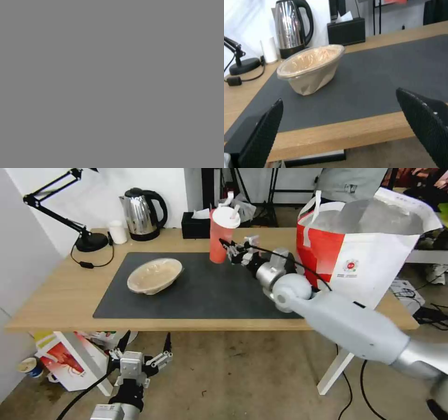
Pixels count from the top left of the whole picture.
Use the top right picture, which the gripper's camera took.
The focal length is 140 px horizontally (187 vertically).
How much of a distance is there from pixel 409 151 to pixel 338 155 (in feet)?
2.114

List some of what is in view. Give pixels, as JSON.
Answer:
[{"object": "beige oval bowl", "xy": [312, 65]}]

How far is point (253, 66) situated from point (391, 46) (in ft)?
2.185

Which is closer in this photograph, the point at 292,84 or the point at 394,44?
the point at 292,84

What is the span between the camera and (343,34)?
0.731 m

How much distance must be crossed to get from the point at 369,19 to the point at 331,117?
2979mm

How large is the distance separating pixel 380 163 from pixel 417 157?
12.95 inches

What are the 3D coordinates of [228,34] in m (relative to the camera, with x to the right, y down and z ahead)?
(-0.670, -0.236, 0.803)

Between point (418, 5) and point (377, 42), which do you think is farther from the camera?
point (418, 5)

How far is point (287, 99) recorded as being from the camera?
0.361m

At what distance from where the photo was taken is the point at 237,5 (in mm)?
763

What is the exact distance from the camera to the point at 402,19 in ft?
9.243

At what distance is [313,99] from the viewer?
13.36 inches

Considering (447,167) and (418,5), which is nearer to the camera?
(447,167)

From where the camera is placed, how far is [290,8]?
0.668m

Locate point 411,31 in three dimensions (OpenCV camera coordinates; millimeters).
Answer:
(436, -227, 811)

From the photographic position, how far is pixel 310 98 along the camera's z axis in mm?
347

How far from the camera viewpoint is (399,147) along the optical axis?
1.325 m
